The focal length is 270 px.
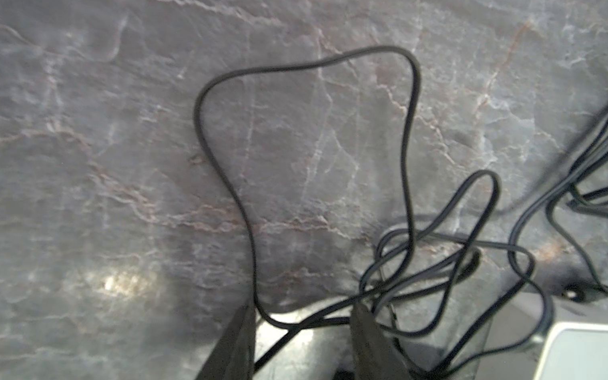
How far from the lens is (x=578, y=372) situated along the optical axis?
13.0cm

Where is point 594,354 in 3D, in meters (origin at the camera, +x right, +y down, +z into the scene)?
(0.130, 0.068, 0.131)

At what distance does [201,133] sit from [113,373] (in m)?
0.080

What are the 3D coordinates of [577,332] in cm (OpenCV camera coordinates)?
(11.7, 5.6, 12.4)

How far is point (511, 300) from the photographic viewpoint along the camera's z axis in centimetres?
13.5

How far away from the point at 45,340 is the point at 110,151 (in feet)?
0.191

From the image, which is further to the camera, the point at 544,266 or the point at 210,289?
the point at 544,266

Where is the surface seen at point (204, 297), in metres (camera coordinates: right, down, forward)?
(-0.034, 0.034, 0.095)

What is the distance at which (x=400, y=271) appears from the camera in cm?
11.6

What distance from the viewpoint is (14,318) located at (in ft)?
0.264

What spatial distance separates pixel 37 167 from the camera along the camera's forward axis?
0.073 meters

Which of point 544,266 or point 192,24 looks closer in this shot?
point 192,24

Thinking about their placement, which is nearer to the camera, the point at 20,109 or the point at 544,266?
the point at 20,109

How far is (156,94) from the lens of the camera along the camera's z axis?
0.077 metres

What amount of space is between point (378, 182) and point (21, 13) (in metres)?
0.116

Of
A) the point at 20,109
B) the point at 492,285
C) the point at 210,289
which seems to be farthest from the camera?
the point at 492,285

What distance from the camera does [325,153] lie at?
0.096m

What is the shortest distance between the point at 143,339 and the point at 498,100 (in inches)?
6.26

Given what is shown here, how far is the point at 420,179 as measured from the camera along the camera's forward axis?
110mm

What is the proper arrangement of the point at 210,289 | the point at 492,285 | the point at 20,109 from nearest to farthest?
1. the point at 20,109
2. the point at 210,289
3. the point at 492,285

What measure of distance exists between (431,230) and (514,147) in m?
0.051

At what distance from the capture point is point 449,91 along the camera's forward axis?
0.345 ft

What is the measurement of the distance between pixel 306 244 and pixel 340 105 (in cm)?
4.9
